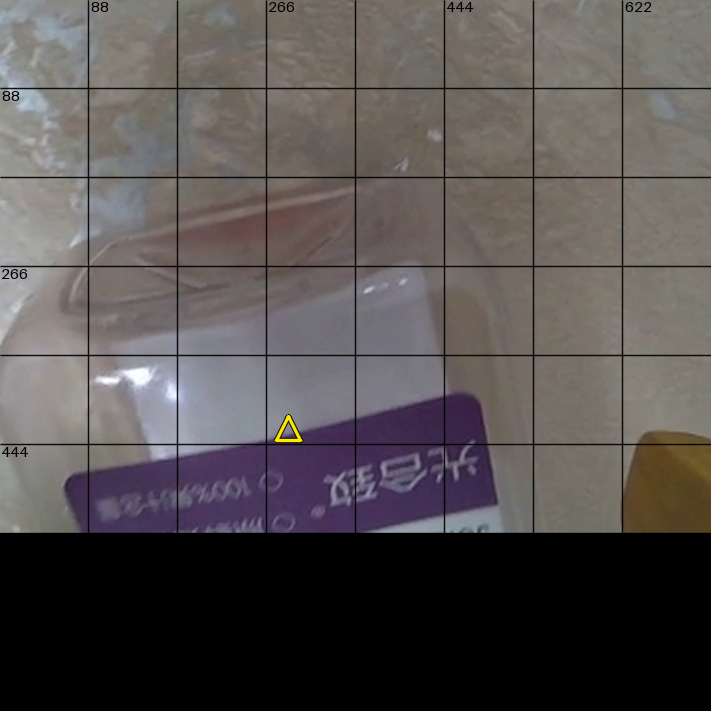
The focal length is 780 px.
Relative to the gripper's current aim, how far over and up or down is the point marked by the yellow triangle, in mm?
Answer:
0 millimetres left, 5 millimetres up
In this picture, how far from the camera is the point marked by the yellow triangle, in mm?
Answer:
around 93 millimetres
